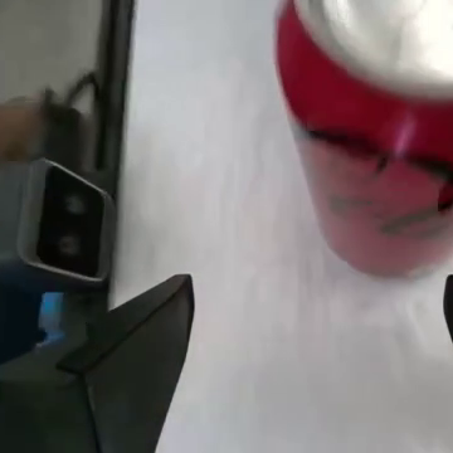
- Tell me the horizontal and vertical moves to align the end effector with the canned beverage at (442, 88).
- Translate 1.4 centimeters to the right and 5.3 centimeters up.
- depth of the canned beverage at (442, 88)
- Maybe 6.5 centimeters.
